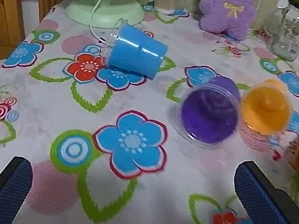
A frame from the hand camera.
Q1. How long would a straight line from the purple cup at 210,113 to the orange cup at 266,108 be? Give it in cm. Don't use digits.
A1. Ten centimetres

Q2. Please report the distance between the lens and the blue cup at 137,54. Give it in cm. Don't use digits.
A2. Thirty-three centimetres

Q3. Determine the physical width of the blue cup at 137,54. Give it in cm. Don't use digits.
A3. Eight centimetres

